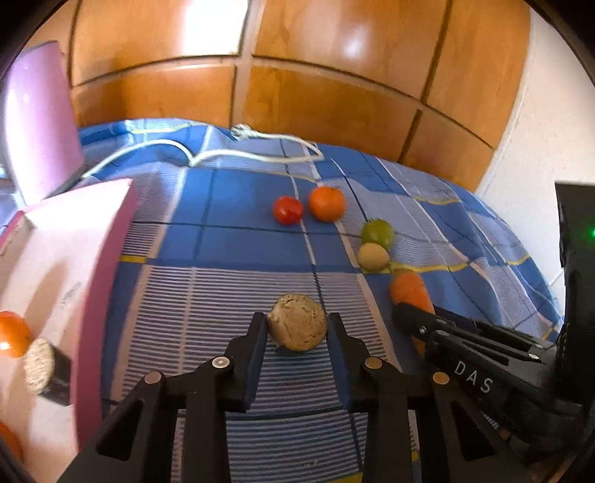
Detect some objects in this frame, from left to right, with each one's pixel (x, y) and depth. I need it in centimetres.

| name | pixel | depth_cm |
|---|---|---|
| red cherry tomato | [287, 210] | 20.8 |
| beige round nut | [296, 322] | 11.0 |
| small orange fruit | [327, 204] | 21.9 |
| beige round nut | [371, 256] | 18.5 |
| green lime | [379, 232] | 20.1 |

